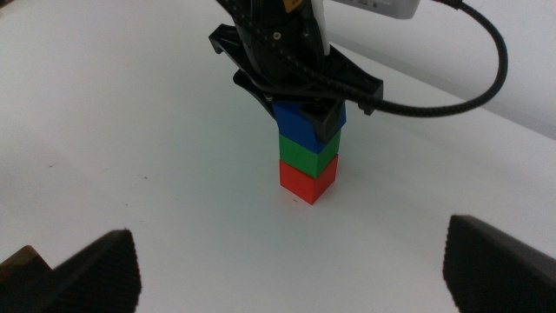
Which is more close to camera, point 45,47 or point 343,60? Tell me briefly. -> It's point 343,60.
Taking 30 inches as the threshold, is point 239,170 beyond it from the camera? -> No
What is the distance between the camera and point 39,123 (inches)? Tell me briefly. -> About 21.5 inches.
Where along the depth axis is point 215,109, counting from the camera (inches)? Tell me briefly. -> About 22.2 inches from the camera.
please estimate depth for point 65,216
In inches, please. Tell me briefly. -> Maybe 17.9 inches.
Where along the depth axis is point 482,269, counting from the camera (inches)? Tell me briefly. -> I'd say 3.9 inches.
